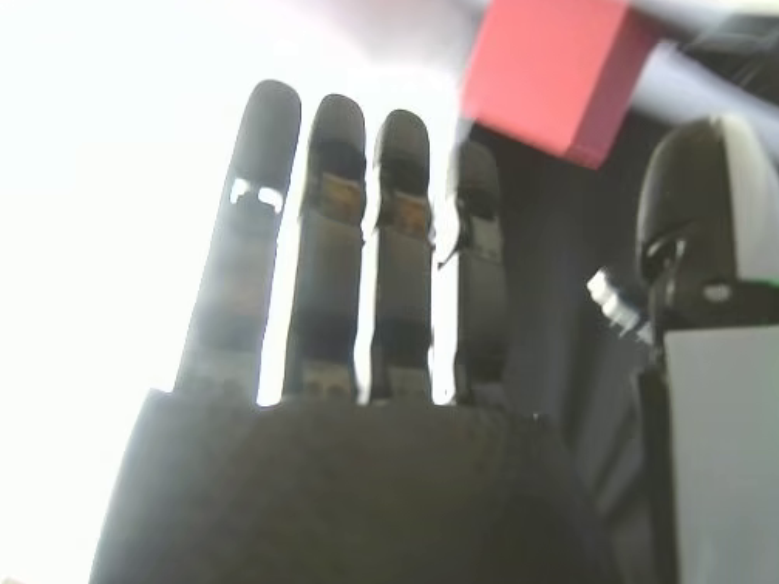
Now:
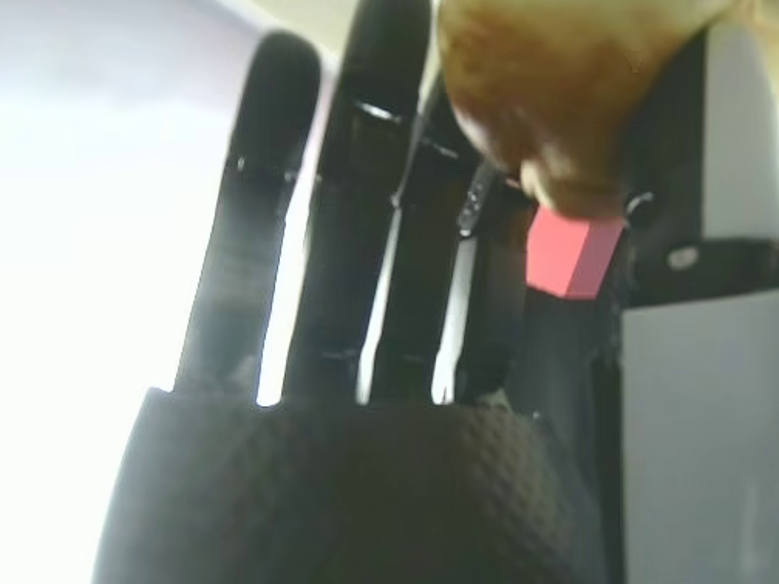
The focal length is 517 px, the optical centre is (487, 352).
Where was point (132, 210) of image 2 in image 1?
[120, 59]
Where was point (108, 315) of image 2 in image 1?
[102, 171]
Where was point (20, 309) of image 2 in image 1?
[12, 158]
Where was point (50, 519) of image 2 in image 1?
[57, 371]
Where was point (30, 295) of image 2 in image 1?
[20, 144]
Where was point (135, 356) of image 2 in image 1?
[131, 214]
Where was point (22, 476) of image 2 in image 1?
[27, 327]
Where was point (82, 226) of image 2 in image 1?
[69, 72]
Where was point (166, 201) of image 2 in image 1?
[155, 51]
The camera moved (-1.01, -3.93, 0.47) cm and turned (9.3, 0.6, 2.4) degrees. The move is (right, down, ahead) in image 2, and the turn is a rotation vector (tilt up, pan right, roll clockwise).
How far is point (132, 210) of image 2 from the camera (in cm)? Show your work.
Match in image 1: (120, 59)
Lens distortion: too large to triangulate
Depth by eye ≈ 44.9 cm
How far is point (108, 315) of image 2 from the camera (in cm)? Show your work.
Match in image 1: (102, 171)
Lens distortion: too large to triangulate
Depth by eye ≈ 44.4 cm
